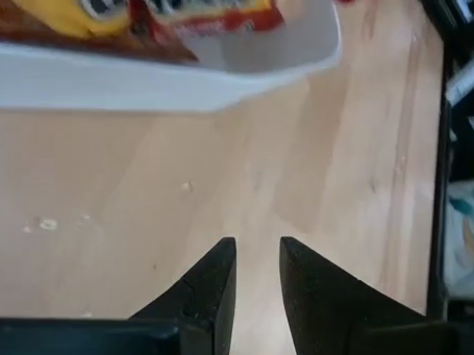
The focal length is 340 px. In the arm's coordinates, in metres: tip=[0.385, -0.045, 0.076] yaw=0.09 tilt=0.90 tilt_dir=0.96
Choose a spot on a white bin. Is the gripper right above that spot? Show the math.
White bin: at (97, 89)
Where the gripper would land: (145, 264)
Error right in the image ≈ -0.042 m
Error up in the image ≈ 0.067 m
Image right, in the arm's axes = (cos(yaw), sin(yaw)) = (cos(0.09), sin(0.09)) = (0.996, 0.090)
Image up, in the arm's axes = (-sin(yaw), cos(yaw)) = (-0.090, 0.996)
Move = error right * image right + error up * image up = -0.042 * (0.996, 0.090) + 0.067 * (-0.090, 0.996) = (-0.048, 0.063) m
New position = tip + move = (0.385, -0.045) + (-0.048, 0.063) = (0.337, 0.018) m
Length of the move = sqrt((-0.048)^2 + 0.063^2) = 0.079 m
Lined up (within 0.02 m)? 0.079 >= 0.02, so no
